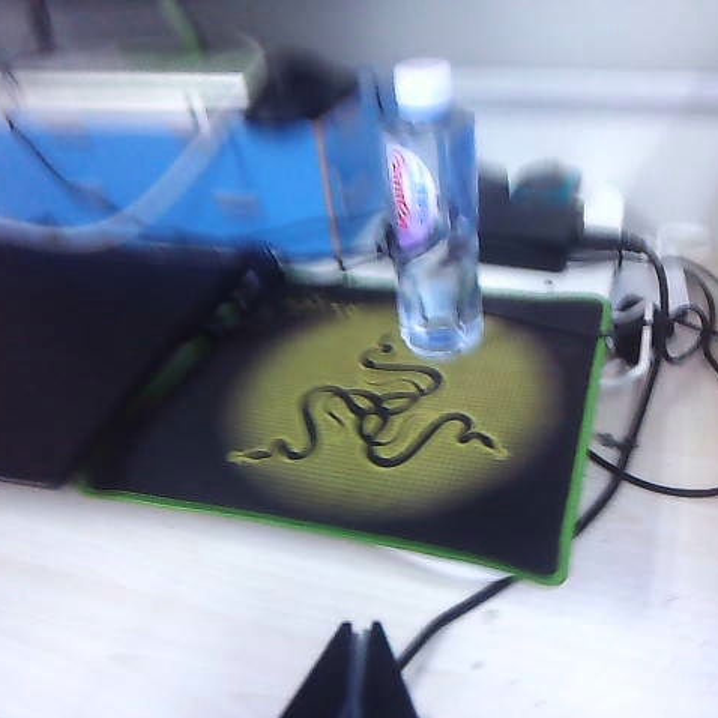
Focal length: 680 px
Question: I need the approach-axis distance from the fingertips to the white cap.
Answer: Still 34cm.

